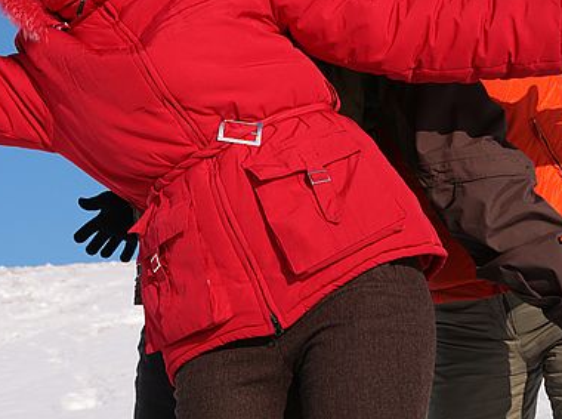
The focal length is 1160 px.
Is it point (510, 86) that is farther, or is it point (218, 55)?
point (510, 86)

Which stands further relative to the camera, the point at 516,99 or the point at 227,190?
the point at 516,99

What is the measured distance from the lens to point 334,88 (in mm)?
2908

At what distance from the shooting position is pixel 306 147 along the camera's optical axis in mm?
2480

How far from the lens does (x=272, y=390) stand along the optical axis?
2486 millimetres

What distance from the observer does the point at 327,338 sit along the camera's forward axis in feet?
7.94

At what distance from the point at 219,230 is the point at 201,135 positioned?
21 centimetres

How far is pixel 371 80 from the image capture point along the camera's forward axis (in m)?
3.03

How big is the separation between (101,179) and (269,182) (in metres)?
0.53

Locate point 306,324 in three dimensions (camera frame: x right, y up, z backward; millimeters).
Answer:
(53, -236, -2441)

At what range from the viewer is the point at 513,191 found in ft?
9.70

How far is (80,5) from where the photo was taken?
268 centimetres

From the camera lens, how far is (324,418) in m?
2.40

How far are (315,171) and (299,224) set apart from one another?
0.12m

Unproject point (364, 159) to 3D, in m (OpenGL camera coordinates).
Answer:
(0.18, 0.11, -2.52)

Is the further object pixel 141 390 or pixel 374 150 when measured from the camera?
pixel 141 390

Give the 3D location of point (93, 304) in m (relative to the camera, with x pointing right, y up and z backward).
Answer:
(-1.94, -0.98, -12.13)

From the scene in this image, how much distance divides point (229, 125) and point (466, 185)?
743 millimetres

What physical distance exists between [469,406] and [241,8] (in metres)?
1.58

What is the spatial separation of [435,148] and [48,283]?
1122cm

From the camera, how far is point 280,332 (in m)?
2.45
